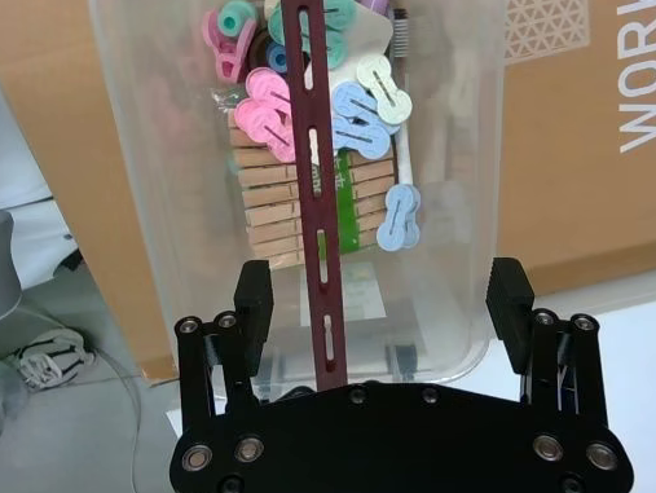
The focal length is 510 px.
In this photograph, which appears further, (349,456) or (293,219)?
(293,219)

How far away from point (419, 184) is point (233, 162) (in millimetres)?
151

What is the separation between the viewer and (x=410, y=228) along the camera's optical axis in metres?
0.404

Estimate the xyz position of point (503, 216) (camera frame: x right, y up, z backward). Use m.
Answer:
(0.156, 0.027, -0.445)

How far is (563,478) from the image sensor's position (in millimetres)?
105

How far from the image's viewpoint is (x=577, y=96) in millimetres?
399

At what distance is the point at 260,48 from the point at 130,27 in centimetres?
13.2

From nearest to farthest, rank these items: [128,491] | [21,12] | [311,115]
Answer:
[311,115], [21,12], [128,491]

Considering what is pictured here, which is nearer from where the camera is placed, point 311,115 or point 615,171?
point 311,115

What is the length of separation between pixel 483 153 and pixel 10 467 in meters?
1.351

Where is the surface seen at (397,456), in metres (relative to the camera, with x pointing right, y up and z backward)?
(0.015, -0.045, -0.110)

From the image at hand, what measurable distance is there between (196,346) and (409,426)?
0.220ft

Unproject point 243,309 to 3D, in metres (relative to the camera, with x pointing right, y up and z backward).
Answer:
(-0.027, -0.020, -0.165)

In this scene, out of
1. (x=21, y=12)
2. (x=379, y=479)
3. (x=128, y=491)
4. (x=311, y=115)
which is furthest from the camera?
(x=128, y=491)

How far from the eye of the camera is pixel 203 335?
0.502 ft

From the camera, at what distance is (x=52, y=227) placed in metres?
0.601

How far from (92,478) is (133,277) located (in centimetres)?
98.5

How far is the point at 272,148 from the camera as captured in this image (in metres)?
0.356

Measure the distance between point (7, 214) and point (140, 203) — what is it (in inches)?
11.14

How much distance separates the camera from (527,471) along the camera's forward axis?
0.343 ft

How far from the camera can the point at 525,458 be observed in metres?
0.107

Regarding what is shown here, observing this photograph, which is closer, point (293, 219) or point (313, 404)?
point (313, 404)

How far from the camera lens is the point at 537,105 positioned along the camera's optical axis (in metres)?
0.402
